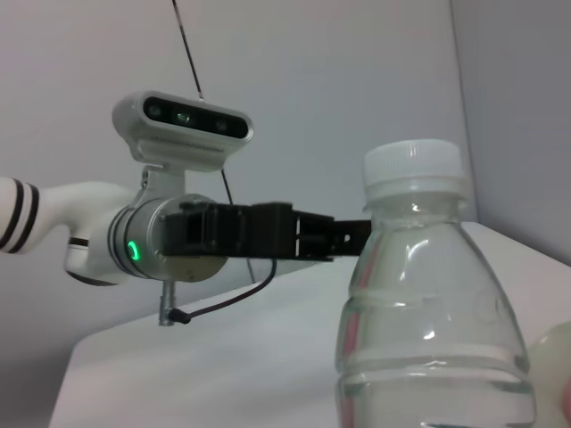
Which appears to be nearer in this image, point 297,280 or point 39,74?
point 39,74

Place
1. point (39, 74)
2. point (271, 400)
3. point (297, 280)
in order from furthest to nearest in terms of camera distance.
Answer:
point (297, 280) → point (39, 74) → point (271, 400)

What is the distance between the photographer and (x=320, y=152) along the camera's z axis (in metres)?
0.769

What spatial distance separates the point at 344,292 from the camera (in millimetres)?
701

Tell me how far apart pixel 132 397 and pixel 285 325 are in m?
0.188

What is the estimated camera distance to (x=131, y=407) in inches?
22.10

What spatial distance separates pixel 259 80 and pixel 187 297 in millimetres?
323

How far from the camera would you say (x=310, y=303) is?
0.690 meters

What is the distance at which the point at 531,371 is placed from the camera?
15.90 inches

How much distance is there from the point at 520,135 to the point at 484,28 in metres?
0.143

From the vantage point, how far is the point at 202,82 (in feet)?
2.307

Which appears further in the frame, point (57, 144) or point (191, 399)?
point (57, 144)

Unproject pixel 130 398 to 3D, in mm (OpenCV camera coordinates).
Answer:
(-170, 194, 576)

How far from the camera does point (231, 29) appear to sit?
0.692 m

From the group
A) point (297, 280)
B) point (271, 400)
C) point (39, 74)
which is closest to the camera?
point (271, 400)

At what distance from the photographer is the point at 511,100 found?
2.210 ft

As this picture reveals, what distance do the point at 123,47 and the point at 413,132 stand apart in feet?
1.354

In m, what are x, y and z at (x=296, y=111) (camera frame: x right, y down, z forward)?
(0.007, -0.142, 0.743)

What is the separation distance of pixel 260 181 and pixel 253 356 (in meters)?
0.260

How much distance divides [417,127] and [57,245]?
0.525 metres

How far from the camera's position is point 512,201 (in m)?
0.748

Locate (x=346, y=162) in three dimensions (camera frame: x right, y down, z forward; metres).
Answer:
(0.080, -0.076, 0.783)

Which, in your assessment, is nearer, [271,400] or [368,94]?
[271,400]
